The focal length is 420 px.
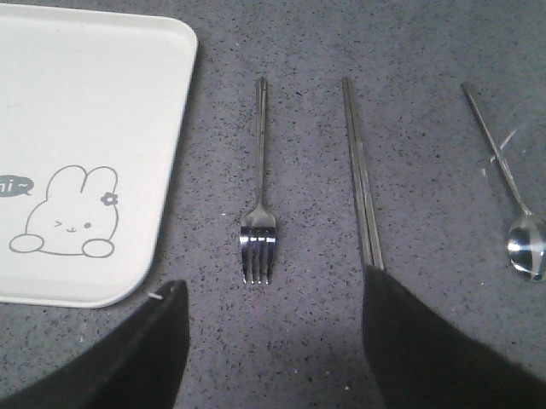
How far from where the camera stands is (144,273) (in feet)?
0.86

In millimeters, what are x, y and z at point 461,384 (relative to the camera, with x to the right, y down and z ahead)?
(30, 29, 66)

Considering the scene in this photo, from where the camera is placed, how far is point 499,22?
1.401 feet

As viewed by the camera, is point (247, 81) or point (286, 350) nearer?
point (286, 350)

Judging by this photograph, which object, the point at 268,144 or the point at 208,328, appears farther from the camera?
the point at 268,144

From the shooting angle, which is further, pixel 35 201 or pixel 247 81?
pixel 247 81

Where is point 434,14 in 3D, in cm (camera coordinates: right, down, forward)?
(16.6, -18.3, 42.8)

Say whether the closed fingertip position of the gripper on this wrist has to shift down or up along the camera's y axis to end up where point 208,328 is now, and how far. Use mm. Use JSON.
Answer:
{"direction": "down", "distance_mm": 51}

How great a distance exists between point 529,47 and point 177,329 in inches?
17.63

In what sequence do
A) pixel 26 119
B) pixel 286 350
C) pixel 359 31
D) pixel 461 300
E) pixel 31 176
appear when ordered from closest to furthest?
pixel 286 350, pixel 461 300, pixel 31 176, pixel 26 119, pixel 359 31

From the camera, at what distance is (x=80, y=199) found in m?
0.30

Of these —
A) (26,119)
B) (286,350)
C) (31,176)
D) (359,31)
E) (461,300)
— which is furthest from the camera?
(359,31)

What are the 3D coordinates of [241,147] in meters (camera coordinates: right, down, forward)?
(-0.023, -0.037, 0.332)

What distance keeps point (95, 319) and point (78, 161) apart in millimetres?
121

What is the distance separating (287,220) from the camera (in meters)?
0.30

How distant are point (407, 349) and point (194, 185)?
244 mm

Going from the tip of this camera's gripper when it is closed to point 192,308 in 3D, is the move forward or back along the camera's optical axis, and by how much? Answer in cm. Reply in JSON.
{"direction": "forward", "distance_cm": 15.0}

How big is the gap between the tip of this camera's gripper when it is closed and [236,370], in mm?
153

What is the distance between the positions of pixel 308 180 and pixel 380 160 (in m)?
0.06

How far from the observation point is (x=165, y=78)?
364mm

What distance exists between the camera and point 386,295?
0.10 metres

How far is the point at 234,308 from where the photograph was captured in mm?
268

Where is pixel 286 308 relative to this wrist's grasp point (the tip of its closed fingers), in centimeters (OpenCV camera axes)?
(0.7, 4.1, 15.3)

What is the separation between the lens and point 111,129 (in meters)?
0.33

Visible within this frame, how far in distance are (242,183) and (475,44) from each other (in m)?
0.27

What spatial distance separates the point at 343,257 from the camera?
0.950 feet

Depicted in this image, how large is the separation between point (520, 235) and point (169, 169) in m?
0.25
